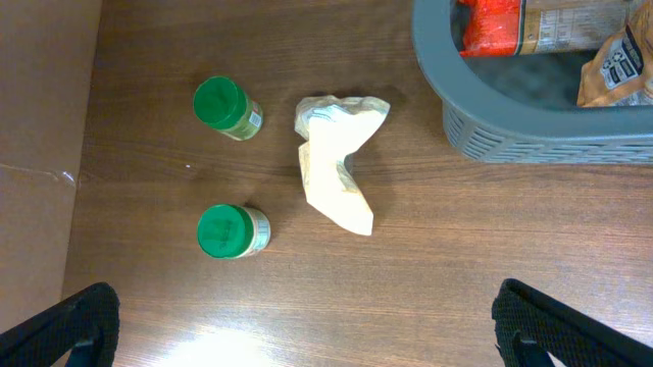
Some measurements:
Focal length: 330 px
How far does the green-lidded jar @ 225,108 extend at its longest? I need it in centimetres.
9 cm

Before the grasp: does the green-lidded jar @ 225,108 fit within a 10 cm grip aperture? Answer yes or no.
yes

